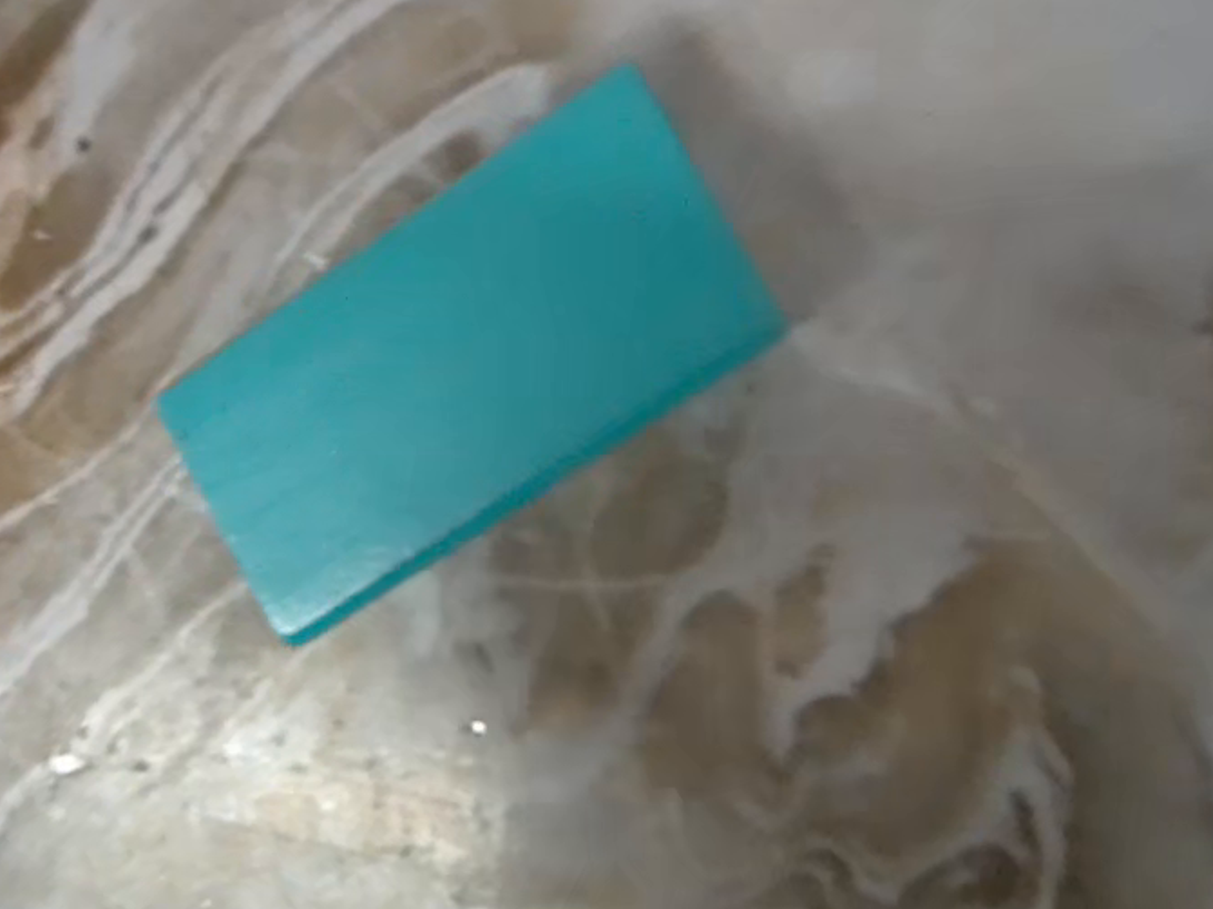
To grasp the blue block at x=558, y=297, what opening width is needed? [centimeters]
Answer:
about 2.9 cm
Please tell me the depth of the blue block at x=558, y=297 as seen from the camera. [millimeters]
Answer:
about 120 mm
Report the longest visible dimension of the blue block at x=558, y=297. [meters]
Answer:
about 0.060 m
